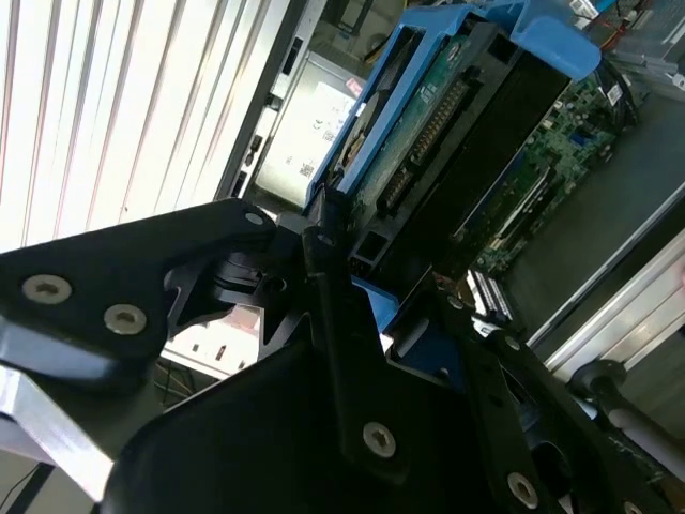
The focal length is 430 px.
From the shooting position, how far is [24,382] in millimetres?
65

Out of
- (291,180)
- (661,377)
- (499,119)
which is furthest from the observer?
(661,377)

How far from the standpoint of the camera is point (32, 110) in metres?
0.503

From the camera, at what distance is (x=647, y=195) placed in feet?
1.239

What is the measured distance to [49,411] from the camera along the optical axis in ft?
0.209

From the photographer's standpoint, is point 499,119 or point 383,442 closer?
point 383,442

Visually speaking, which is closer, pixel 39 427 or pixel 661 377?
pixel 39 427

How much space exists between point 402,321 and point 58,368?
0.316 ft

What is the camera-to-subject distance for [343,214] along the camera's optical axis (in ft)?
0.484

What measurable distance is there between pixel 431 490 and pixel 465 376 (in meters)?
0.032

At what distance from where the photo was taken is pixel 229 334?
2.178 feet

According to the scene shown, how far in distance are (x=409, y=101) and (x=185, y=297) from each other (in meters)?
0.095

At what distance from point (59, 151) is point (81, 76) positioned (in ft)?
0.343

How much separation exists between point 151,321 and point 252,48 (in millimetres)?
456

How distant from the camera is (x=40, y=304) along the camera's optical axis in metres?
0.065

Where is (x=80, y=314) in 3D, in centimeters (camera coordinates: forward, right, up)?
(6.7, -4.1, -1.0)

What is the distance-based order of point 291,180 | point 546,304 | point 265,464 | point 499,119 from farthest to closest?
1. point 546,304
2. point 291,180
3. point 499,119
4. point 265,464

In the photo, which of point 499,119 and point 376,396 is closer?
point 376,396

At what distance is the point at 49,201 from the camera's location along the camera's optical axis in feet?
1.849

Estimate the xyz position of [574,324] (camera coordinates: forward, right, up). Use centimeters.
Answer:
(40.5, 22.5, -6.9)

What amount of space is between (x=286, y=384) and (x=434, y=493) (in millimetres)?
30

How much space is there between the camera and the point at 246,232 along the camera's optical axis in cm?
10.6

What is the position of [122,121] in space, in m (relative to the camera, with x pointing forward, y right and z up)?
(0.504, -0.262, 0.159)
